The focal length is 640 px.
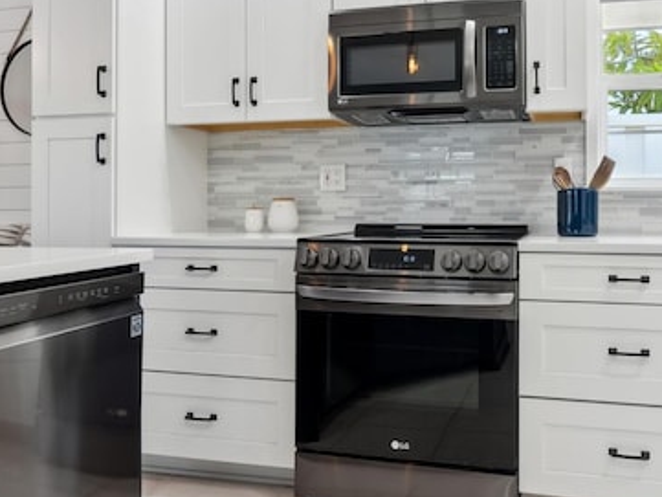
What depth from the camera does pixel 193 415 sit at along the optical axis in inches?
102

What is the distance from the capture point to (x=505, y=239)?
2228mm

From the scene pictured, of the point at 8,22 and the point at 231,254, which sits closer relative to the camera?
the point at 231,254

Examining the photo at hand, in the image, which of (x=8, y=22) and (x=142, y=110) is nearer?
(x=142, y=110)

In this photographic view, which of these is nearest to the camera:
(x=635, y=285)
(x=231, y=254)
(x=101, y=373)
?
(x=101, y=373)

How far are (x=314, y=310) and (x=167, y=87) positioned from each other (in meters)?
1.30

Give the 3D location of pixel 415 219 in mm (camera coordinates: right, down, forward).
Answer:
(379, -133, 2840)

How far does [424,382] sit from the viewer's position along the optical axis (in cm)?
221

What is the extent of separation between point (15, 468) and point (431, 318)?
124 cm

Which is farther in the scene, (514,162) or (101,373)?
(514,162)

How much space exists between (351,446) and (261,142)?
150 cm

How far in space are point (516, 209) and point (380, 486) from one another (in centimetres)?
121

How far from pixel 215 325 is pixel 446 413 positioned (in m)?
0.93

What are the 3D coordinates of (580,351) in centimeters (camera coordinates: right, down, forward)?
(82, 34, 205)

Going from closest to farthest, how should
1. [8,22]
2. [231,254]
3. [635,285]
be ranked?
[635,285] → [231,254] → [8,22]

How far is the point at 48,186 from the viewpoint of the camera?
2.84 metres

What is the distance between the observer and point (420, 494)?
2.22m

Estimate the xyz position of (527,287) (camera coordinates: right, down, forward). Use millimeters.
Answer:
(658, 129, 2105)

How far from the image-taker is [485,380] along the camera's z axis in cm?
213

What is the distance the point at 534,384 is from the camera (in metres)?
2.12

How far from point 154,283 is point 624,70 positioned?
2133 millimetres

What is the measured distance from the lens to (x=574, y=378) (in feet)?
6.79

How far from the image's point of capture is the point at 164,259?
8.56ft
